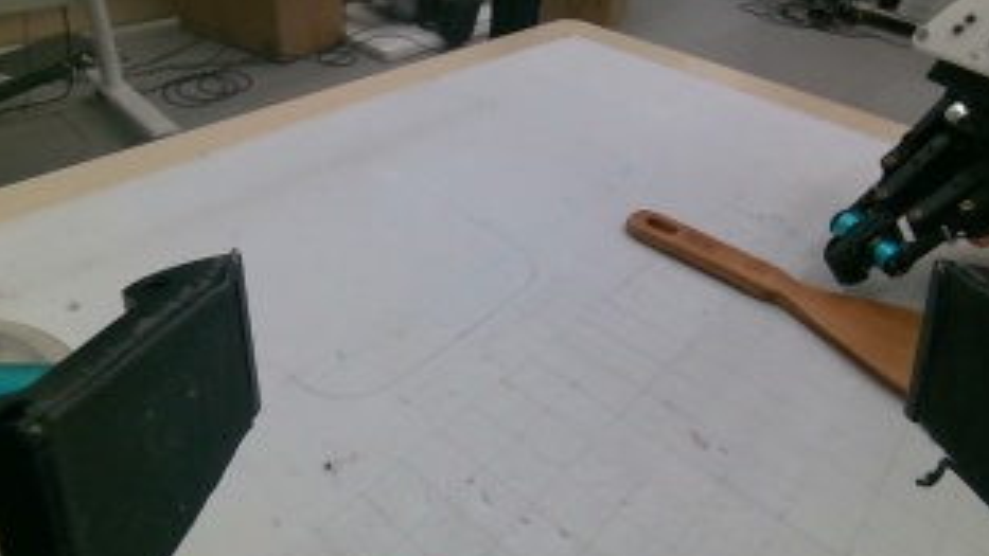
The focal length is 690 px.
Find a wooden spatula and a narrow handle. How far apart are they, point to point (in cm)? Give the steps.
Wooden spatula: at (869, 328), depth ≈ 34.1 cm
Narrow handle: at (742, 271), depth ≈ 36.8 cm
Offset across the image ≈ 6.1 cm
Depth offset = 36.8 - 34.1 = 2.7 cm
Total distance = sqrt(offset across the image^2 + depth offset^2) = sqrt(6.1^2 + 2.7^2) = 6.7 cm
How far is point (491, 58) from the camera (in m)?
0.629
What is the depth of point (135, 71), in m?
2.035
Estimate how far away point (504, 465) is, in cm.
26.3
